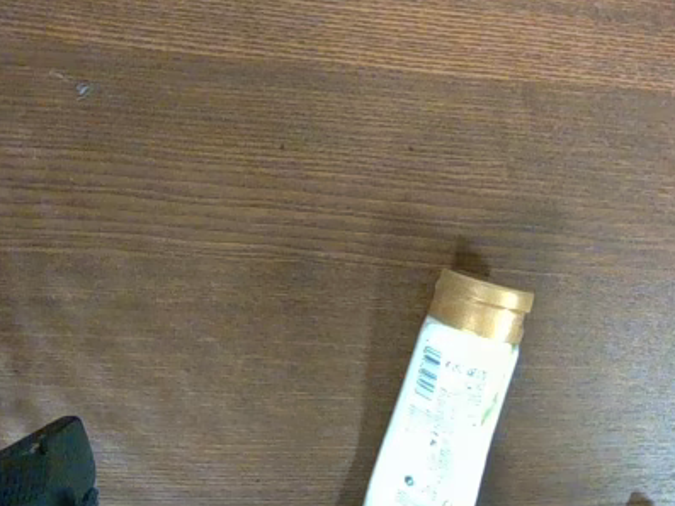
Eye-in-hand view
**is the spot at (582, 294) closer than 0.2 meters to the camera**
no

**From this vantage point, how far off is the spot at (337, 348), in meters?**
0.303 meters.

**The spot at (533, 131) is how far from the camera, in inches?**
About 11.6 inches.

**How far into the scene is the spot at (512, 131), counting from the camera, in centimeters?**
29.5 centimeters.

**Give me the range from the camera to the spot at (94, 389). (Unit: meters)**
Close to 0.303 meters.

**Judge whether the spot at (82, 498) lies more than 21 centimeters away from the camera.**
no

